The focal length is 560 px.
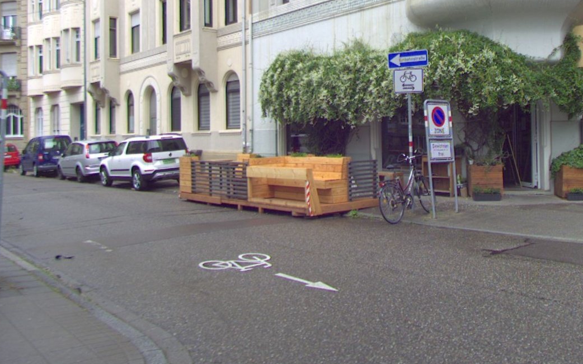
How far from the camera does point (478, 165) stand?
459 inches

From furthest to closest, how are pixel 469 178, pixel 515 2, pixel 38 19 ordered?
pixel 38 19 > pixel 469 178 > pixel 515 2

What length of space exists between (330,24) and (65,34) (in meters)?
22.8

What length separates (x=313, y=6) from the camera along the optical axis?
16.1m

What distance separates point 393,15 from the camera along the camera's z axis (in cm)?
1369

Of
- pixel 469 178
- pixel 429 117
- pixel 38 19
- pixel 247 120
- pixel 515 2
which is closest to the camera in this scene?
pixel 429 117

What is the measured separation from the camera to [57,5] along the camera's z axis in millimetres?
32868

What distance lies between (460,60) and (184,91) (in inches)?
543

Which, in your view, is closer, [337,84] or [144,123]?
[337,84]

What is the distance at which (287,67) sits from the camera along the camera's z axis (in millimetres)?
15482

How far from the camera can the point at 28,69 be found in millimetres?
38632

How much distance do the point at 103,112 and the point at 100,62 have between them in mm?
3096

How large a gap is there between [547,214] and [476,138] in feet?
9.88

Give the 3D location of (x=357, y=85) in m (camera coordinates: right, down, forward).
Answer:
(1.62, -2.27, 13.44)

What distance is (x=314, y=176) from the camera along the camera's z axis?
10488 millimetres

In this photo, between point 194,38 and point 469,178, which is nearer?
point 469,178

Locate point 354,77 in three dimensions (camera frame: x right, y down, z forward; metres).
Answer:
(1.55, -2.48, 13.48)

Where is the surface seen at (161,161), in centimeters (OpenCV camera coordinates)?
(-403, -63, 1759)

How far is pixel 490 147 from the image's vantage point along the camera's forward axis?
12217mm

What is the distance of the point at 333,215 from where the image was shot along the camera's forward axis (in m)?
10.9

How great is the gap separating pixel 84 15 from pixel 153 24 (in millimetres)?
6664

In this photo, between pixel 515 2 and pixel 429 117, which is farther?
pixel 515 2

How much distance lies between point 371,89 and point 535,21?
3.86 m
